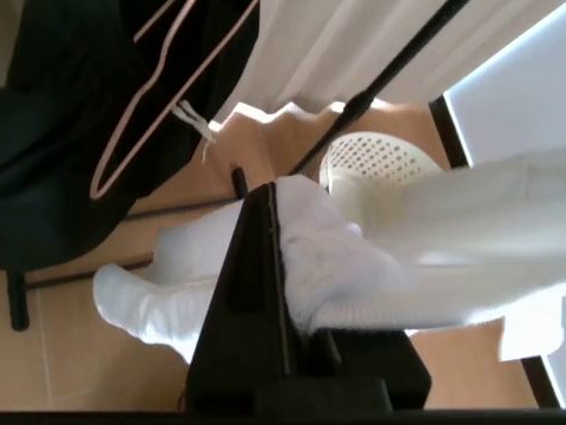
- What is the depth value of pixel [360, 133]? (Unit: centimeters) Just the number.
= 129.2
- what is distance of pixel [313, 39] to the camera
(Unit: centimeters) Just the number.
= 115.4
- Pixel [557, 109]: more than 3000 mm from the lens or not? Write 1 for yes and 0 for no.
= 0
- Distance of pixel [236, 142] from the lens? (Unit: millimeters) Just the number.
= 1480
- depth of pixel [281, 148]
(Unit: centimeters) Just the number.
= 154.3
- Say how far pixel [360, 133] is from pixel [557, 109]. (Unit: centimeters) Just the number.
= 67.6
